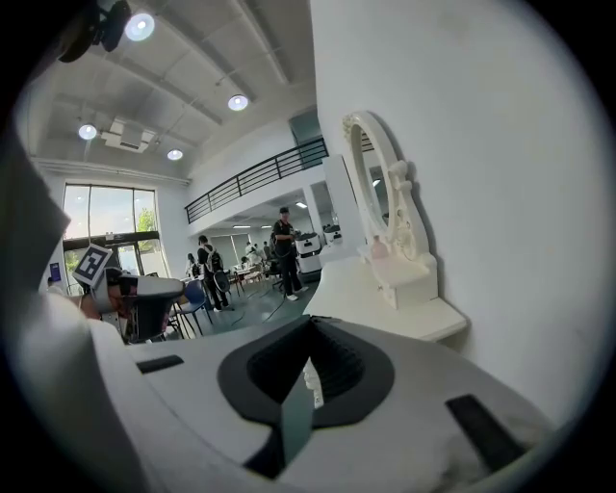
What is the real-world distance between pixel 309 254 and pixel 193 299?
241.3cm

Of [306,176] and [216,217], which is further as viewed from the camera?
[216,217]

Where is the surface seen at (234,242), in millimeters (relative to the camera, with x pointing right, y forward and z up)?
(-3961, 7114, 122)

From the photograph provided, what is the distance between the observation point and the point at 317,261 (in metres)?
3.123

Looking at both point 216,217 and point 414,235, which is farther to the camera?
point 216,217

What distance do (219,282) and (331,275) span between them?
8.807 ft

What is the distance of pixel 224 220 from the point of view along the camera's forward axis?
480.6 centimetres

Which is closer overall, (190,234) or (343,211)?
(343,211)

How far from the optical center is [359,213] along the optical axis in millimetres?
1620

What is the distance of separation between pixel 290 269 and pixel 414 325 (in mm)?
2407

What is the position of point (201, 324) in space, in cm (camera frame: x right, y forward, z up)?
(-195.8, 207.1, -145.7)

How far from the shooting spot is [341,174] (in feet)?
5.282

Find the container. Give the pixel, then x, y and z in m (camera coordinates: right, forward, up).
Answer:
(377,248), at (0.313, 0.634, -0.020)

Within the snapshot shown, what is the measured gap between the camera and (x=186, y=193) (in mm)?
5075

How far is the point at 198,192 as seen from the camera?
15.920 ft

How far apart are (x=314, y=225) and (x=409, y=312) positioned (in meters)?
3.582

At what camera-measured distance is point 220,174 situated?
4.484 m

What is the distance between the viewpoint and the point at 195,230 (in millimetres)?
4952
